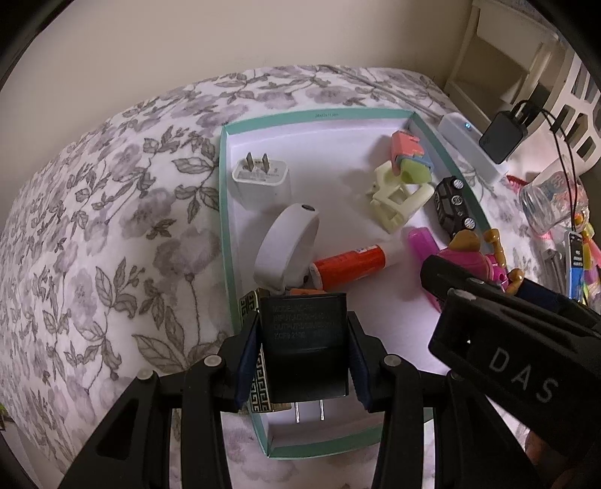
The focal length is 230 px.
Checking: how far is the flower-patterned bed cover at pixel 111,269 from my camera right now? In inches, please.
Approximately 7.3 in.
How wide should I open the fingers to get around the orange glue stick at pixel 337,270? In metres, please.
Best guess: 0.020 m.
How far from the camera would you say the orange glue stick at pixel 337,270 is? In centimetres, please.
Somewhere near 15.2 cm.
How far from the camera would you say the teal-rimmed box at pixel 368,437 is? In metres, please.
About 0.116 m.
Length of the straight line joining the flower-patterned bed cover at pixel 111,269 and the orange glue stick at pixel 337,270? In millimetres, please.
About 226 mm, straight-line.
